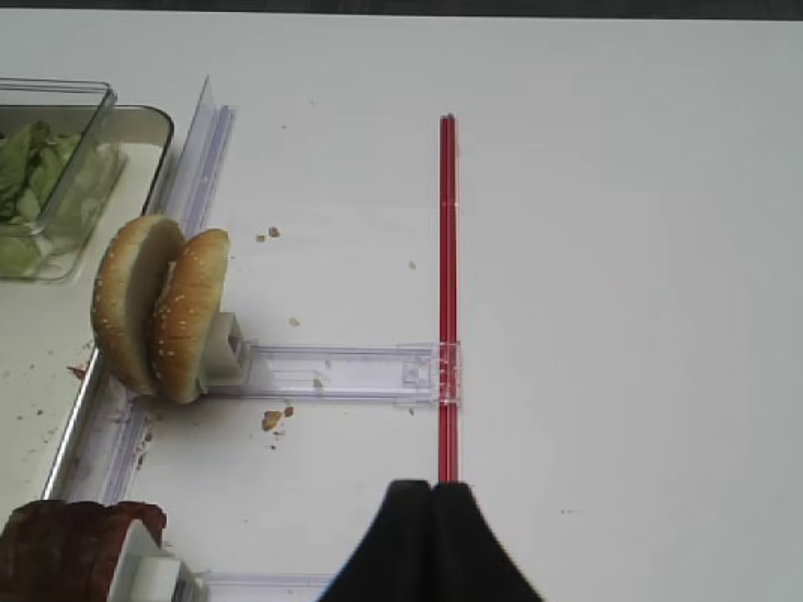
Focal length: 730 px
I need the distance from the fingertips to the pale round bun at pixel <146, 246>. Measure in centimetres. ~26.6 cm.
